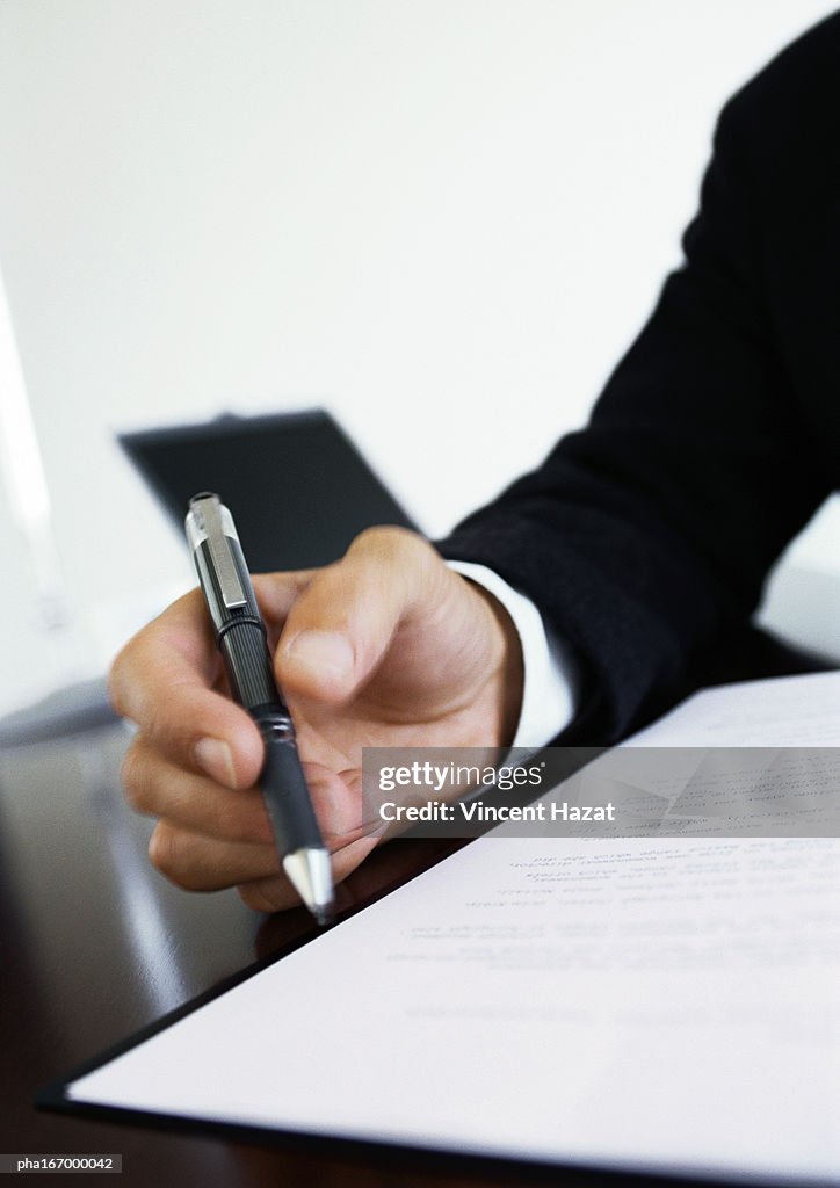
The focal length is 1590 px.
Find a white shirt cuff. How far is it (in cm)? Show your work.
Location: (537, 660)
Opposite edges: (485, 565), (558, 732)
Size in the image = √((558 − 485)² + (732 − 565)²) = 182 px
True size ≈ 6.5 cm
Depth = focal length × true size / size in the image = 1590 × 6.5 / 182 = 56.8 cm
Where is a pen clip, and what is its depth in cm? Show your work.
Location: (219, 551)
Opposite edges: (203, 495), (238, 608)
Size in the image = √((238 − 203)² + (608 − 495)²) = 118 px
True size ≈ 3.5 cm
Depth = focal length × true size / size in the image = 1590 × 3.5 / 118 = 47.2 cm
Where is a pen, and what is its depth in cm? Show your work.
Location: (258, 697)
Opposite edges: (201, 494), (326, 922)
Size in the image = √((326 − 201)² + (922 − 494)²) = 446 px
True size ≈ 12.1 cm
Depth = focal length × true size / size in the image = 1590 × 12.1 / 446 = 43.1 cm
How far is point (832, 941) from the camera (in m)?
0.342
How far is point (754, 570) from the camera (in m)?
0.757
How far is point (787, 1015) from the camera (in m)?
0.324
